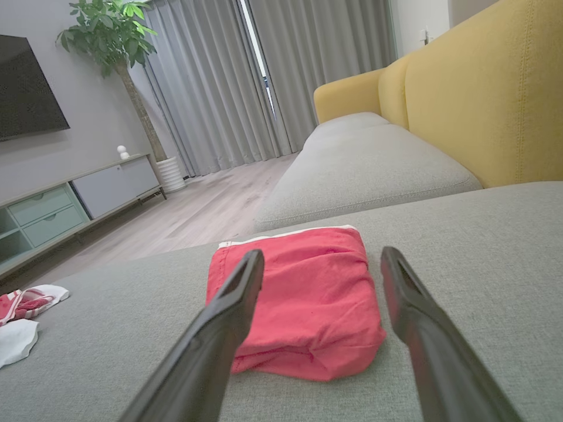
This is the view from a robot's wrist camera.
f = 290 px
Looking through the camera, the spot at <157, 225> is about 234 centimetres away.
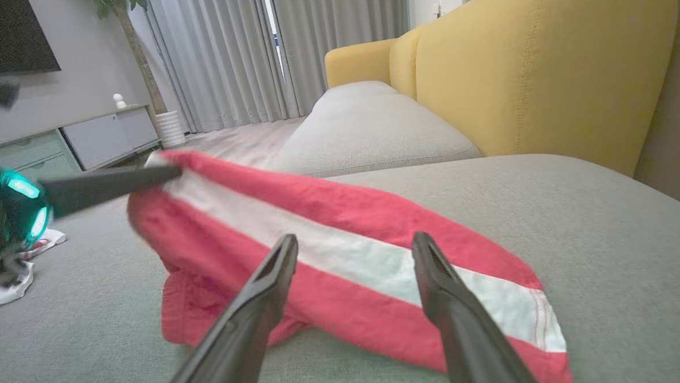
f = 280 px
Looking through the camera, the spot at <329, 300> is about 19 centimetres away.
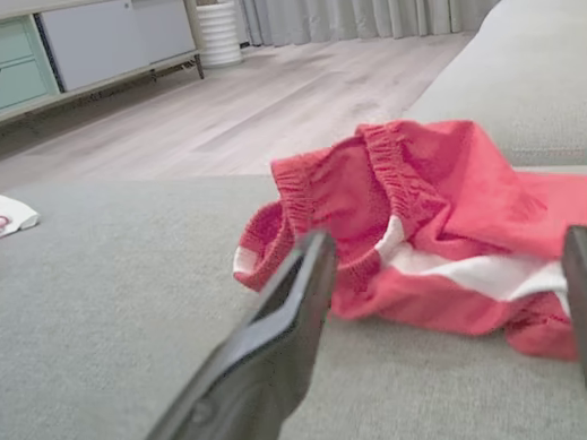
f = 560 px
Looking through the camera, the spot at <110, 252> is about 46 centimetres away.
